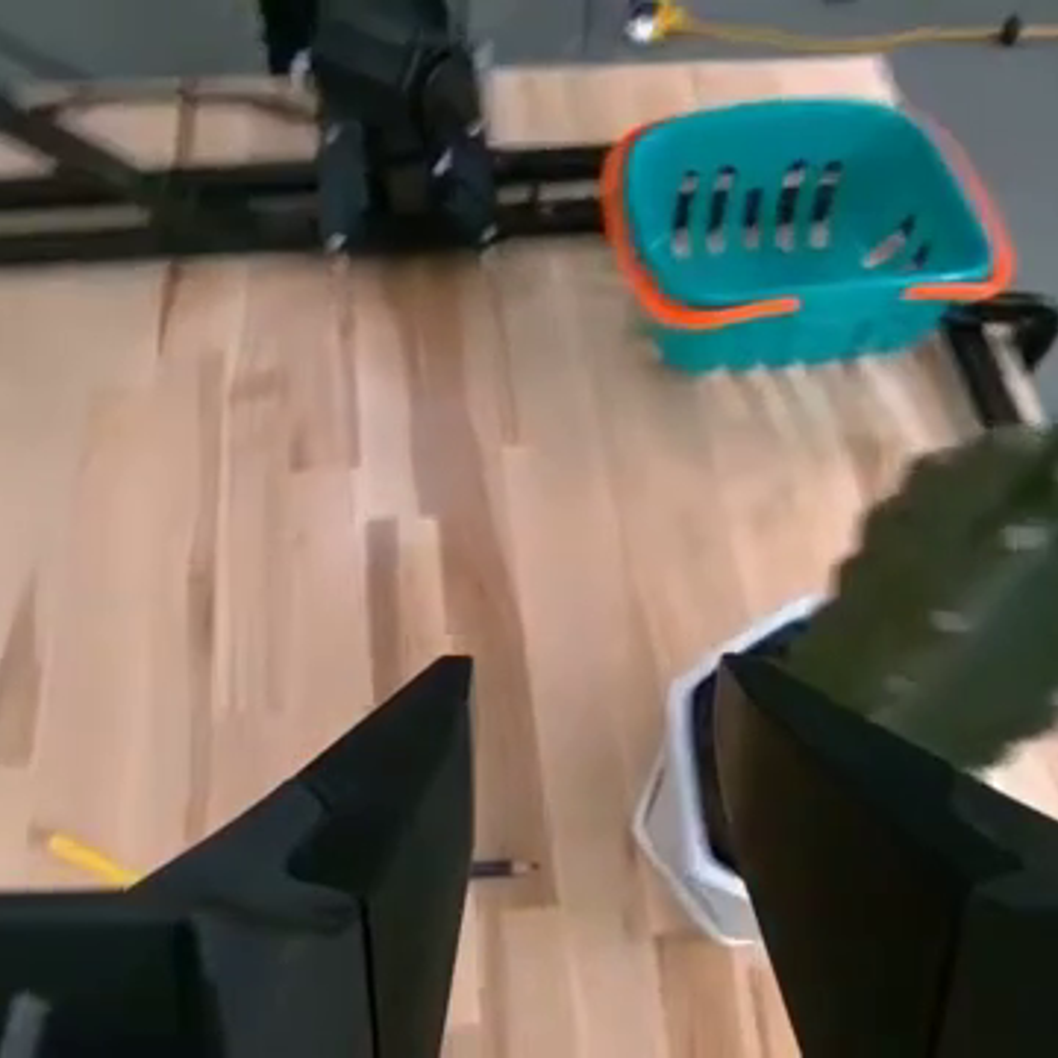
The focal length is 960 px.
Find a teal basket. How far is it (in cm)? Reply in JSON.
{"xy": [803, 230], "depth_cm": 70.9}
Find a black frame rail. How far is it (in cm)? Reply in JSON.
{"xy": [210, 207], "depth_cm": 66.2}
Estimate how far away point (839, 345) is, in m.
0.634
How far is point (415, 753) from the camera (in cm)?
7.8
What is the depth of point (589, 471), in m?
0.609
